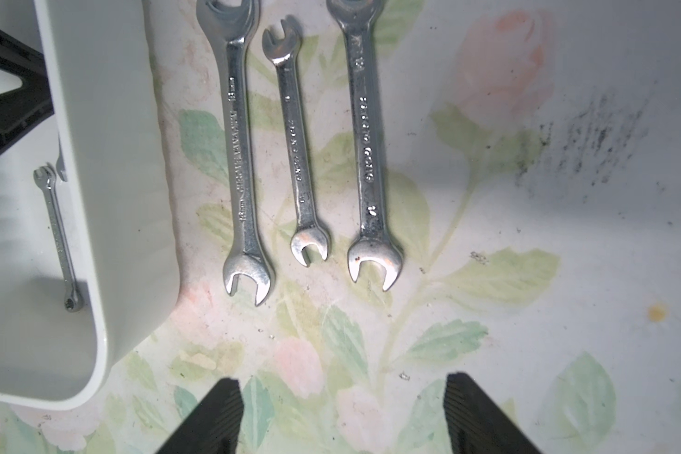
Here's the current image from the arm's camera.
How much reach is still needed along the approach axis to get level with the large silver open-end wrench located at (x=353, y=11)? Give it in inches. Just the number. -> 4.6
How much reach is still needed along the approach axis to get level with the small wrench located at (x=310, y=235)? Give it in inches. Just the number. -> 3.5
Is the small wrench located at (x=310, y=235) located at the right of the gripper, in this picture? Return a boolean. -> false
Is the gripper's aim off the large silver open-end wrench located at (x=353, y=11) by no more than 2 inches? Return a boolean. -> false
